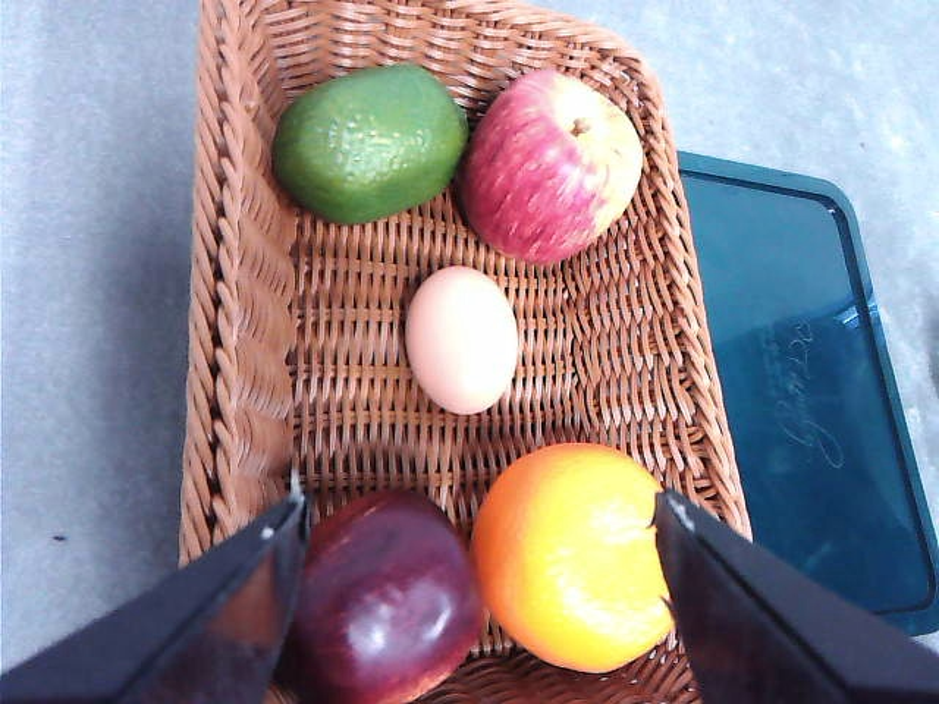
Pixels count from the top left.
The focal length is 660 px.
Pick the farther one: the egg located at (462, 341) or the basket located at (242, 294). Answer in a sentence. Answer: In this photo, of the egg located at (462, 341) and the basket located at (242, 294), the more distant one is the egg.
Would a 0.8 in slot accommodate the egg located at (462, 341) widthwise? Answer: No
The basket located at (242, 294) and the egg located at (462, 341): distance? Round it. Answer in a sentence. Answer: The vector from the basket located at (242, 294) to the egg located at (462, 341) has a length of 8 cm.
